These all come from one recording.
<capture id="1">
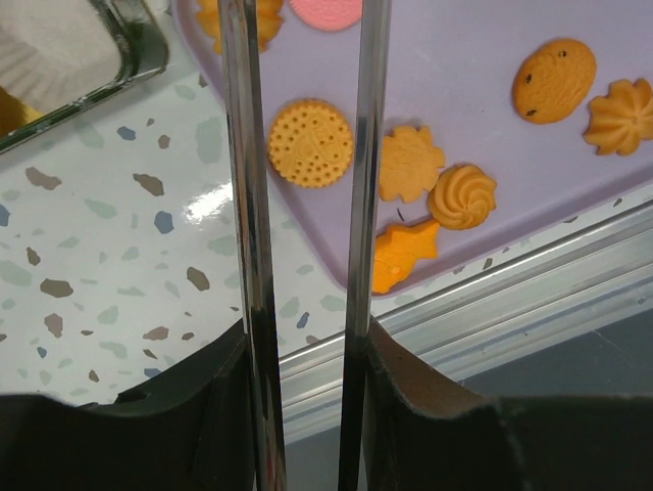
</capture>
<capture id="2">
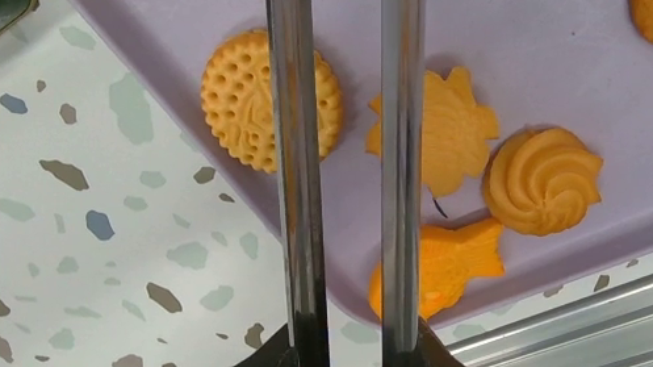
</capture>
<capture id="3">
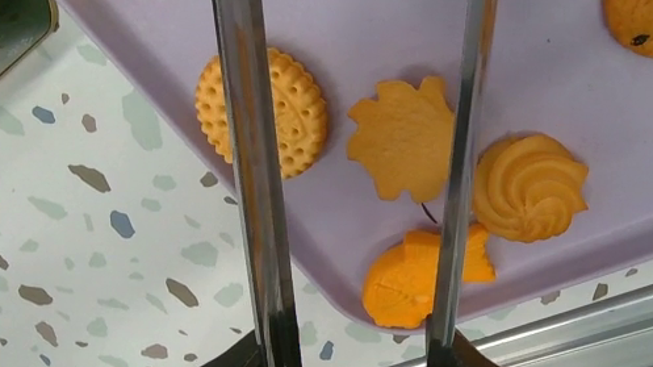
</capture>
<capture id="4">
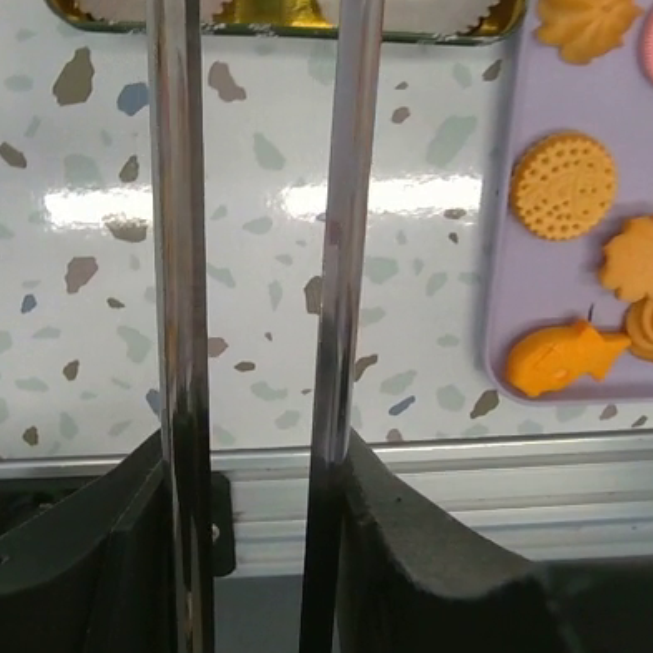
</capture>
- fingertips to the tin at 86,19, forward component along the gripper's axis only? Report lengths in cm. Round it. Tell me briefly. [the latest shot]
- That'd be 16cm.
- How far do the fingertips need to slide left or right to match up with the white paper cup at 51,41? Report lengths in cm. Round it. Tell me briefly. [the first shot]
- 13cm left, roughly.
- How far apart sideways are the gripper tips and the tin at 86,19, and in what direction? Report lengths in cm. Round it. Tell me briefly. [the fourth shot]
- Probably 7cm left.
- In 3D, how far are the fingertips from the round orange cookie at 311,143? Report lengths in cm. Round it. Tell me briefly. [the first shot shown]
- Approximately 11cm.
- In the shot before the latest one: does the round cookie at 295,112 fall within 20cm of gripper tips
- yes
